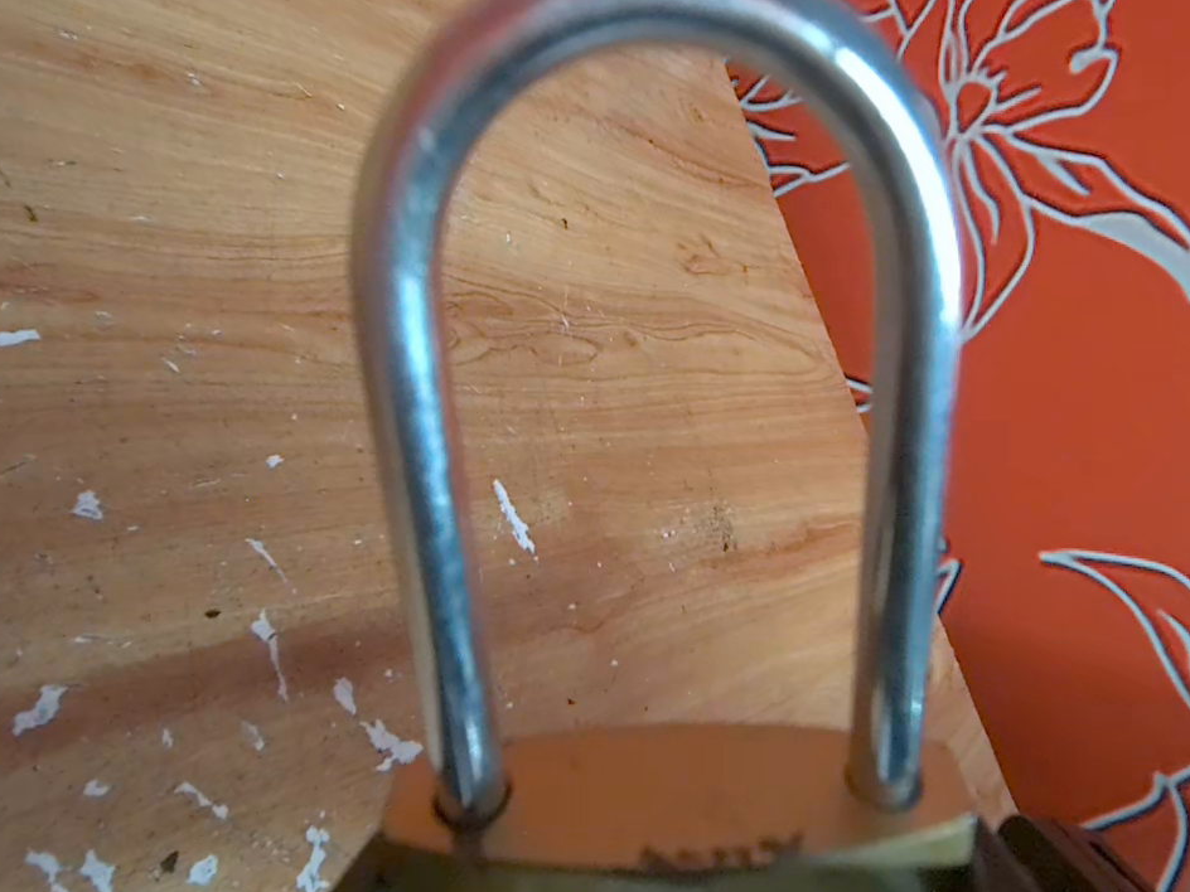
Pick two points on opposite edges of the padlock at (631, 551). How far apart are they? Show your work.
Actual span ≈ 4.6 cm
Opposite edges: (395, 558), (940, 542)
Span in pixels = √((940 − 395)² + (558 − 542)²) = 545 px
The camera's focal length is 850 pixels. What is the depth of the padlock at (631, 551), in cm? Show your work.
Distance = focal length × actual span ÷ span in pixels = 850 × 4.6 ÷ 545 = 7.2 cm
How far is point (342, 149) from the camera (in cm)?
32.4
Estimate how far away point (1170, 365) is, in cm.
59.7
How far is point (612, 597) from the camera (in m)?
0.343
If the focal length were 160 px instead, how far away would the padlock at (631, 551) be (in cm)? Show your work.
Distance = focal length × actual span ÷ span in pixels = 160 × 4.6 ÷ 545 = 1.4 cm
